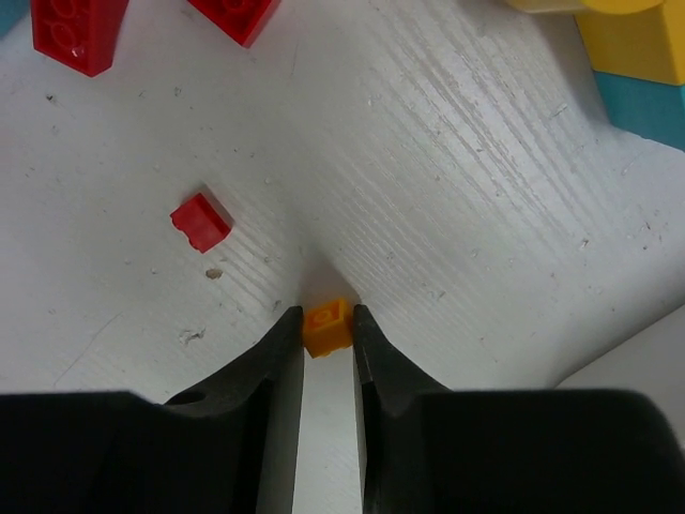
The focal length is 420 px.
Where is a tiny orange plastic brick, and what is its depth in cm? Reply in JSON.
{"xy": [326, 327], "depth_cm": 13.7}
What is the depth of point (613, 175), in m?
0.13
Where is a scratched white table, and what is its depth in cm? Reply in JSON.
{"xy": [492, 214], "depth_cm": 13.7}
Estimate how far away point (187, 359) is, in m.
0.16
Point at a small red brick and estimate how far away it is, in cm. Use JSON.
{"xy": [200, 222], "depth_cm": 13.1}
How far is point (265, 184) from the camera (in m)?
0.13
